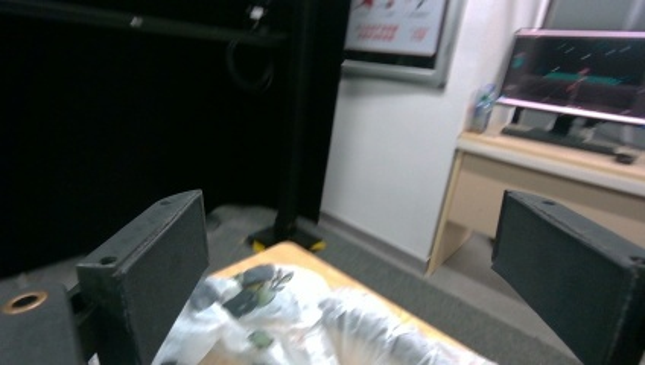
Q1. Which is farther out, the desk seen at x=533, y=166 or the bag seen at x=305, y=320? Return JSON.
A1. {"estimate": "desk"}

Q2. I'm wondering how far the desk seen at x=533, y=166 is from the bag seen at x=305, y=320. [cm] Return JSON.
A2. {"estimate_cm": 135}

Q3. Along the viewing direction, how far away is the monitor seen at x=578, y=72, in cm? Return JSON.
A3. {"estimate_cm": 145}

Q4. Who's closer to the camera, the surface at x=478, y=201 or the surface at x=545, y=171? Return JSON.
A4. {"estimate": "surface at x=545, y=171"}

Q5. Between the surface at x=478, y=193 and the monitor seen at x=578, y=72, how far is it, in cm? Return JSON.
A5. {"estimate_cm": 70}

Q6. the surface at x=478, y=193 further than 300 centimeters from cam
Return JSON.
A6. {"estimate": false}

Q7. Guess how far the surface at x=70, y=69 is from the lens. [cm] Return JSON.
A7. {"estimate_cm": 107}

